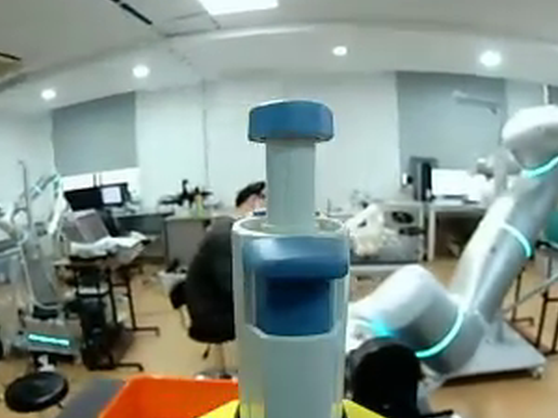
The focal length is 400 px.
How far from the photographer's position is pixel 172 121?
543.6cm

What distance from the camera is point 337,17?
3461 millimetres

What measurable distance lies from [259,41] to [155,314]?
9.476 feet

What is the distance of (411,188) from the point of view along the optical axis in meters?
5.162

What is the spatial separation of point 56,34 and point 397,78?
423.2cm

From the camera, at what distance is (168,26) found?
3.385m

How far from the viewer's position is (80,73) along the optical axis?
3.983 m

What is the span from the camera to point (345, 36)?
3.774 meters

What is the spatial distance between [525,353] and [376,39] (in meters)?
3.352

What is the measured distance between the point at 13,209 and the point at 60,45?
1.808 meters

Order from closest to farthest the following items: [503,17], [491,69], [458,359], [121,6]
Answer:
[458,359]
[121,6]
[503,17]
[491,69]

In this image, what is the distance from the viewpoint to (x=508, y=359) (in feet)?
6.238

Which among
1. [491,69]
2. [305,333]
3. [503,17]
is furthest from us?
[491,69]

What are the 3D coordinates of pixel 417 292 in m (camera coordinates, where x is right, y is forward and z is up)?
(0.188, 0.504, -0.111)

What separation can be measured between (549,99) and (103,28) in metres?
5.930

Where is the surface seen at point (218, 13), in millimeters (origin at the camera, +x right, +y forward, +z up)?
(-545, 3247, 1782)

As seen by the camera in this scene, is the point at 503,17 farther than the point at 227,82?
No

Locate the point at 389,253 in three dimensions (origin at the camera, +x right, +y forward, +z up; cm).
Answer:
(53.0, 183.5, -20.8)

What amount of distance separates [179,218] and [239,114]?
6.653ft

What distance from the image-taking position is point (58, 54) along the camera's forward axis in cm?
345.8

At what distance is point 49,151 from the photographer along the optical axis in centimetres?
575.0

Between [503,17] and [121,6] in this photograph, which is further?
[503,17]

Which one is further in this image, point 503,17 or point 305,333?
point 503,17
